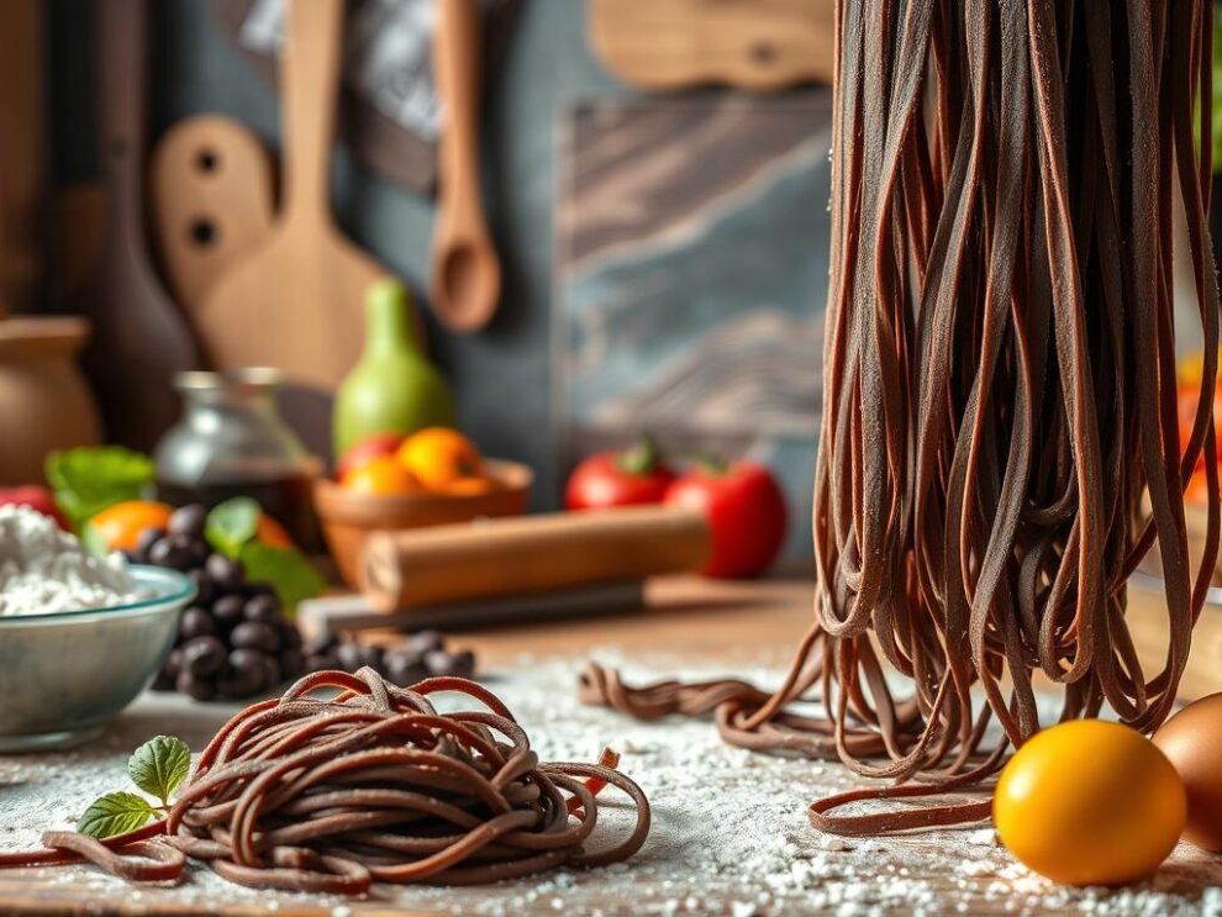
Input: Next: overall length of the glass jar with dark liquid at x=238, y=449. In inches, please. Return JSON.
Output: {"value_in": 4.5}
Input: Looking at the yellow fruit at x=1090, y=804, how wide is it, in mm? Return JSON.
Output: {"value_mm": 55}
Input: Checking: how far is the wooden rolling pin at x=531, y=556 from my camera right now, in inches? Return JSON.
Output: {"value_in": 49.6}
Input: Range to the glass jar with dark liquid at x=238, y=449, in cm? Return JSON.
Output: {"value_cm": 134.5}
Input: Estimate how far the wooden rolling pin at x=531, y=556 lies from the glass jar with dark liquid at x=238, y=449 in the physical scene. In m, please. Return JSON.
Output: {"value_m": 0.184}
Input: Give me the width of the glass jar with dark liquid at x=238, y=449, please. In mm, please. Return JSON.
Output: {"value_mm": 80}
